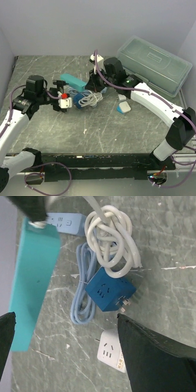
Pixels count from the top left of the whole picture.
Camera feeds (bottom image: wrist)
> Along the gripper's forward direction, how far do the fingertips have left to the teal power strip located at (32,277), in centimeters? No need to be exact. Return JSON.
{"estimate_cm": 3}
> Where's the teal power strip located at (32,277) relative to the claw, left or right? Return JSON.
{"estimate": "left"}
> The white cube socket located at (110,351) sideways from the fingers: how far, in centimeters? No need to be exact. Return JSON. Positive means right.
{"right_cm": 7}
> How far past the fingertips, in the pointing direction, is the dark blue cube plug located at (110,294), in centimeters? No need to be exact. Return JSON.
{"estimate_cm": 11}
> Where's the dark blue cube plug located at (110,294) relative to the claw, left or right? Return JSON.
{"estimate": "right"}
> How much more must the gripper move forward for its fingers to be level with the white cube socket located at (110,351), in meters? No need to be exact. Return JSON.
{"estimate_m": 0.04}
